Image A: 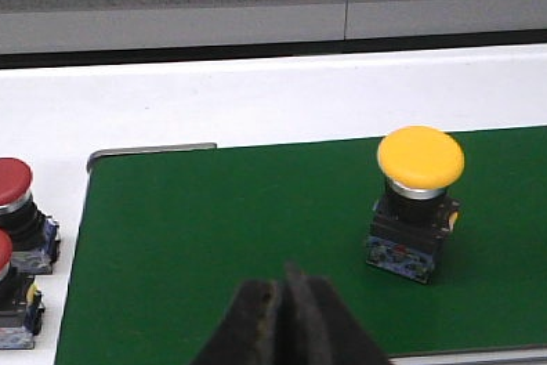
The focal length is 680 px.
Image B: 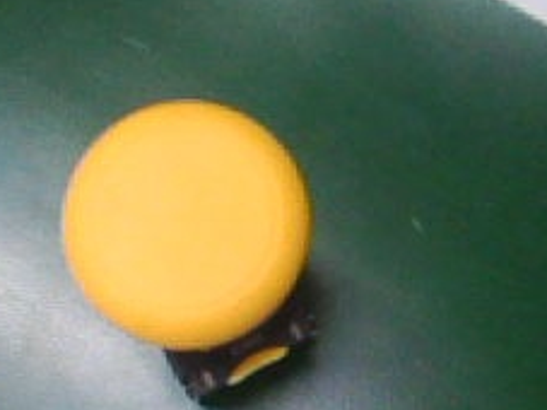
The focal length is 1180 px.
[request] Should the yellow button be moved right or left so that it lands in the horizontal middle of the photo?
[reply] right
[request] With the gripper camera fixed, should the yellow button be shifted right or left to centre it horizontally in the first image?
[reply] left
